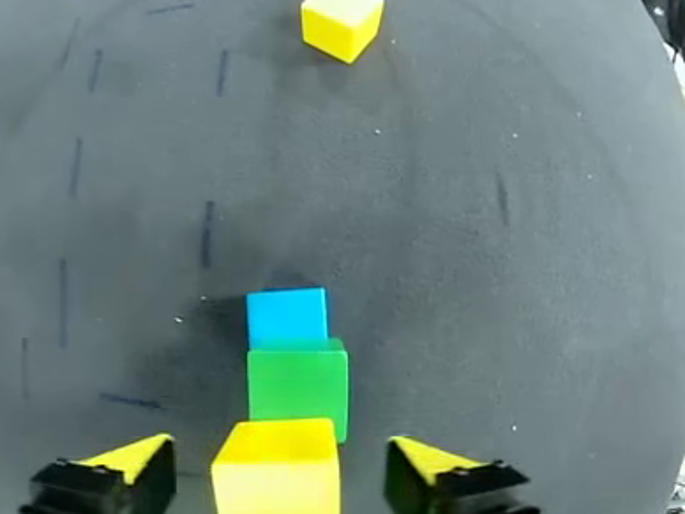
What's the z-distance of the green cube @ (297, 387) from the camera? Measure in centimetres. 10.5
In this image, is pixel (136, 309) over 20 centimeters away from the camera? Answer yes or no. no
Range to pixel (465, 271)? Measure in centimetres. 17.3
From the camera's point of view, is the top yellow cube @ (276, 490) more than 5 centimeters away? Answer yes or no. yes
Distance of pixel (265, 322) from the lens? Measure in centimetres. 13.5
How far back from the lens is pixel (0, 294)? Measure in centimetres. 15.3
